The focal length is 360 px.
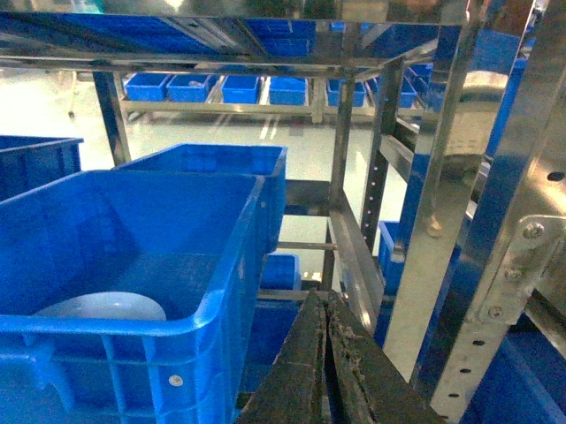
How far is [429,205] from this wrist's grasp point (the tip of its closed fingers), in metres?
0.201

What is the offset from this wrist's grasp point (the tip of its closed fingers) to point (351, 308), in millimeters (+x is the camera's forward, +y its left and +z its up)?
(508, -98, -130)

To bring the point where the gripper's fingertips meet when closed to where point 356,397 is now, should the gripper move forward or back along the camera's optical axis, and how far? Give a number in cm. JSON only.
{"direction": "back", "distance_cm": 3.4}

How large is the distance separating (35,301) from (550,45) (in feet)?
2.207

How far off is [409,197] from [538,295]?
17.6cm

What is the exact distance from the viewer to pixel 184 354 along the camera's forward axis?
23.8 centimetres

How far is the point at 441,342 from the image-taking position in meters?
0.402

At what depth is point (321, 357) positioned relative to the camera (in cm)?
8.5

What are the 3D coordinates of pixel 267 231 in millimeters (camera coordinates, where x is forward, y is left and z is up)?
(676, 41, -23)

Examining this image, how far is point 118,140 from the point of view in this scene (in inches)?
41.54

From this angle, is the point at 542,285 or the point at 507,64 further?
the point at 542,285

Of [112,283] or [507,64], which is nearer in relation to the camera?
[507,64]

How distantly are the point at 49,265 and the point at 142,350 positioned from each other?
42.2 centimetres

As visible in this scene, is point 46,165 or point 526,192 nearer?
point 526,192

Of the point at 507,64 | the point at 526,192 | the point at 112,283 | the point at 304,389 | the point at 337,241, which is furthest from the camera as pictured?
the point at 337,241

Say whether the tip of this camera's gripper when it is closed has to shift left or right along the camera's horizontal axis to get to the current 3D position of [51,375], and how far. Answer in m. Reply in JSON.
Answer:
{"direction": "left", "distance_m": 0.167}

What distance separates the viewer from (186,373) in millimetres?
246

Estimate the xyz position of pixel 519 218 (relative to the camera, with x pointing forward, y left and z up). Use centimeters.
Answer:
(29.7, -19.4, 0.1)

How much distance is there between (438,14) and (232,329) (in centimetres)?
29.4

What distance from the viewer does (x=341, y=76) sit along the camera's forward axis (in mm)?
876

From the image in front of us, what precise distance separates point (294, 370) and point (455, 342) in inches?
14.63

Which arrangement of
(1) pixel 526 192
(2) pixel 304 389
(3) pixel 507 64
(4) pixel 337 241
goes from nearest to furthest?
(2) pixel 304 389
(3) pixel 507 64
(1) pixel 526 192
(4) pixel 337 241

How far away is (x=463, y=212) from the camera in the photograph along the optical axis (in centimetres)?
28.1

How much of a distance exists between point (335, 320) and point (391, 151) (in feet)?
2.627

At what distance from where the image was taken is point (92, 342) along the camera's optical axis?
230 millimetres

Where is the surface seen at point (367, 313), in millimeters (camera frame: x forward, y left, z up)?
(554, -123, -146)

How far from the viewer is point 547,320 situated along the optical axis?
0.322 metres
